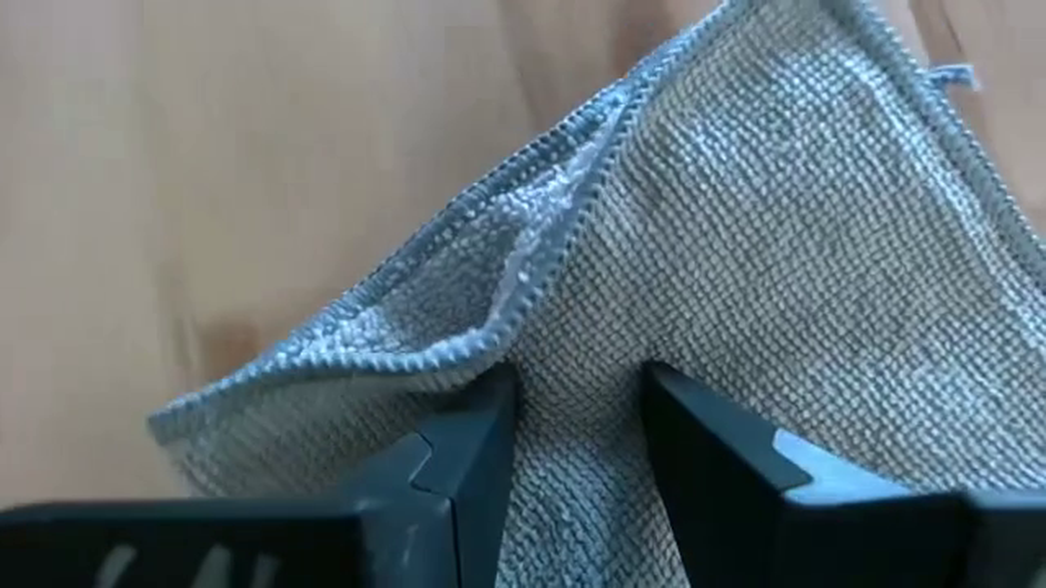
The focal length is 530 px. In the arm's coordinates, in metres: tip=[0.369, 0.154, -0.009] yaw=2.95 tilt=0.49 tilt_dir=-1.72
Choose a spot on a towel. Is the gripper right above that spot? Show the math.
Towel: pixel (576, 353)
Going straight down, the gripper lands at: (582, 385)
Gap right in the picture ≈ -0.001 m
Gap up in the picture ≈ 0.006 m
Picture right, in the arm's axes = (cos(yaw), sin(yaw)) = (cos(2.95), sin(2.95)) = (-0.982, 0.190)
Picture up, in the arm's axes = (-sin(yaw), cos(yaw)) = (-0.190, -0.982)
Move = gap right × picture right + gap up × picture up = -0.001 × (-0.982, 0.190) + 0.006 × (-0.190, -0.982) = (0.000, -0.006) m
Target = tip + move = (0.369, 0.154) + (0.000, -0.006) = (0.369, 0.148) m
Length of the move = √(0.000² + (-0.006)²) = 0.006 m
Lined up (within 0.02 m)? 0.006 < 0.02, so yes
